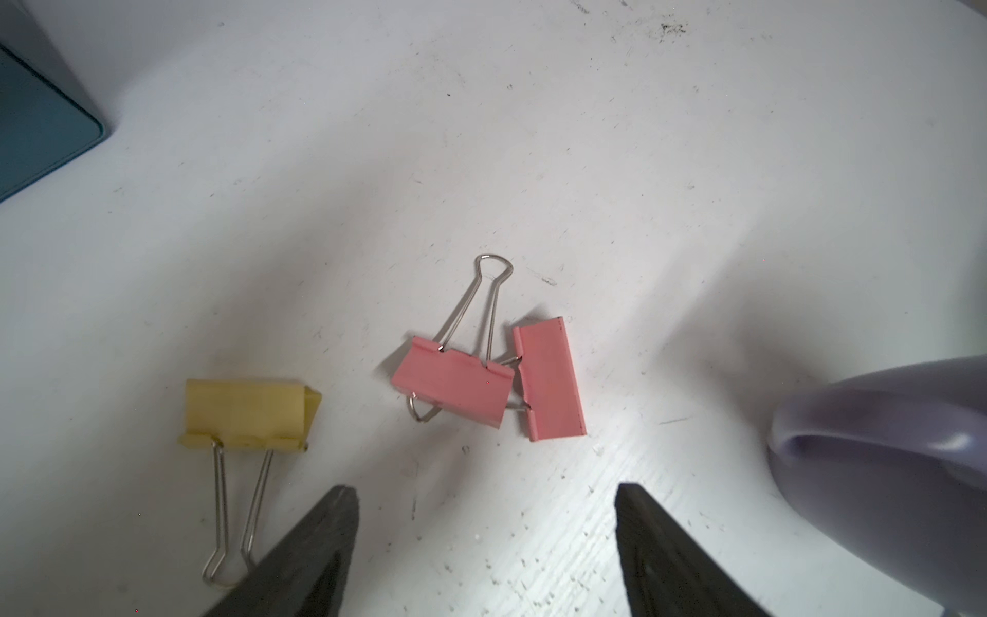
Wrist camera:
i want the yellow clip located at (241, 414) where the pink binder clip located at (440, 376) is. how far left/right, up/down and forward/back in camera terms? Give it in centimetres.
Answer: right 8.4, then up 1.4, then forward 1.0
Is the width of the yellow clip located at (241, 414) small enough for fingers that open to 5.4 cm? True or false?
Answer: True
